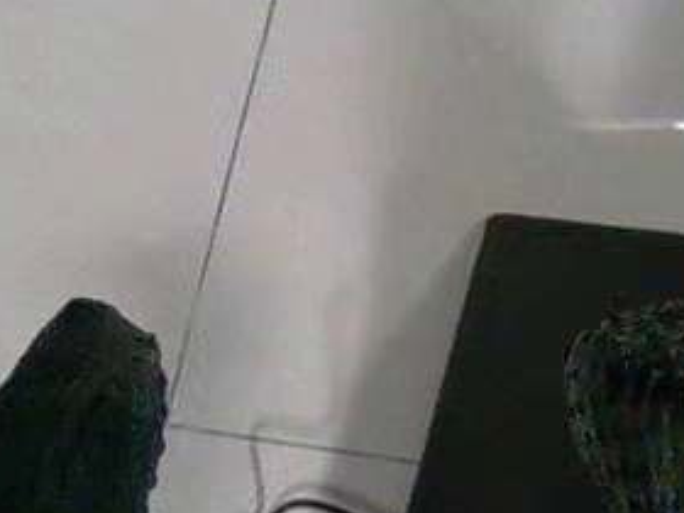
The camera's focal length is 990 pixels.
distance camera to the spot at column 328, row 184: 78.0 centimetres
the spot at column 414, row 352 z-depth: 84.2 centimetres
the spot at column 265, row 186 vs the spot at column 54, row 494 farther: the spot at column 265, row 186
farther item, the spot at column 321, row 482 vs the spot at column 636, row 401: the spot at column 321, row 482
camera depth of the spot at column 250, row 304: 75.6 centimetres
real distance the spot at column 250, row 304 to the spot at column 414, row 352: 16.5 centimetres
